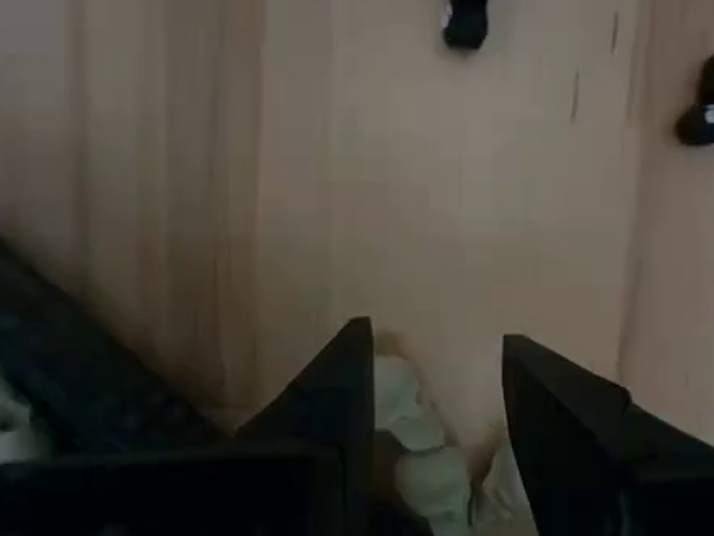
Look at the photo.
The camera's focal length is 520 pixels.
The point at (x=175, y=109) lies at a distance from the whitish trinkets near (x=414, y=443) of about 12 cm.
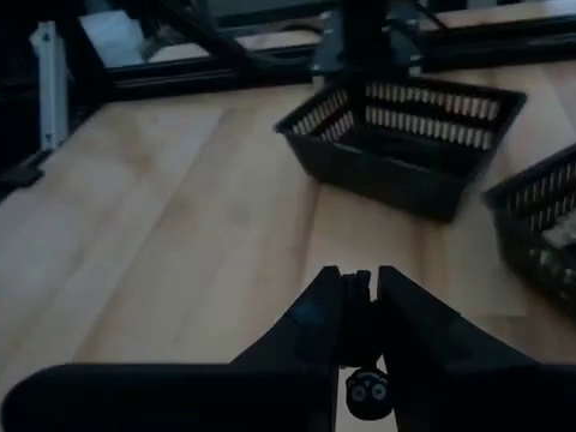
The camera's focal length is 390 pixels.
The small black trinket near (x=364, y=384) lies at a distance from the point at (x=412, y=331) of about 2 cm.
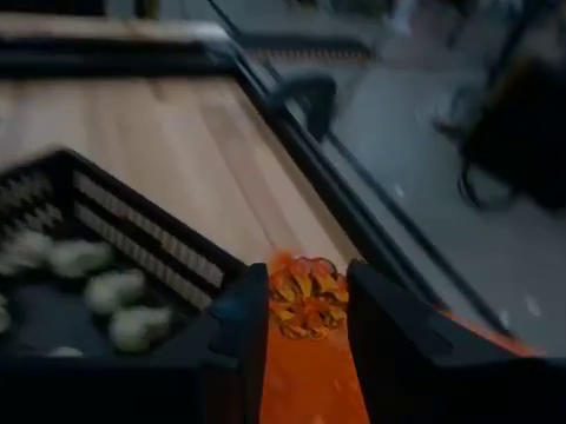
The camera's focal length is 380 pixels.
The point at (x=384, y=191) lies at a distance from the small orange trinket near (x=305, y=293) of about 188 cm.
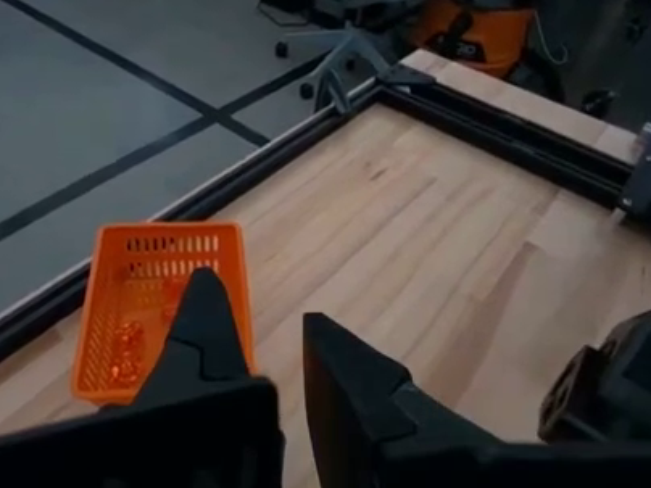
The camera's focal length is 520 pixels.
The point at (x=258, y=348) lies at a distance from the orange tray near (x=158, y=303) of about 9 cm.
